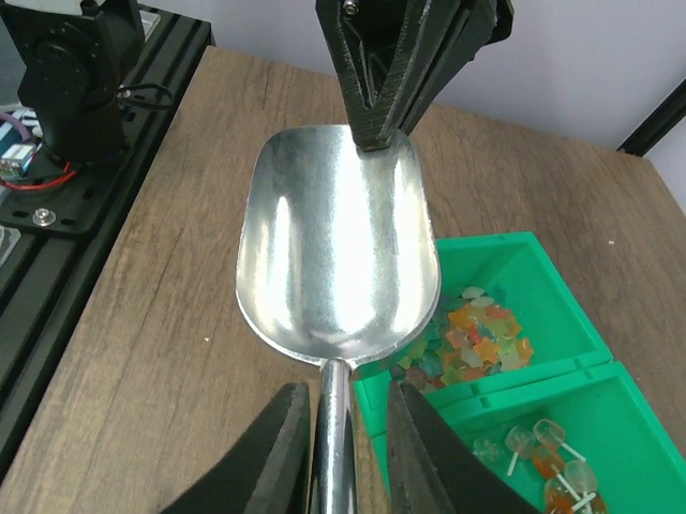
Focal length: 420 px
Prompt: distance from camera to pixel (144, 283)? Give it in mm. Digits only.
Response: 332

Prompt: does pixel (255, 438) exceed 100 mm in distance from the camera
Response: No

Prompt: Tell me how far into the scene pixel (102, 57) sits, measured from the camera. Give it in mm. Digits only.
Response: 287

Prompt: Tell me the distance between the camera and pixel (394, 177). Give it in mm. Digits only.
Response: 155

Prompt: Measure the straight-line distance from pixel (394, 177) to pixel (403, 277). Give it in mm. Digits only.
Response: 47

Prompt: How far off is pixel (627, 148) from pixel (566, 70)? Give it in mm. Digits only.
Response: 211

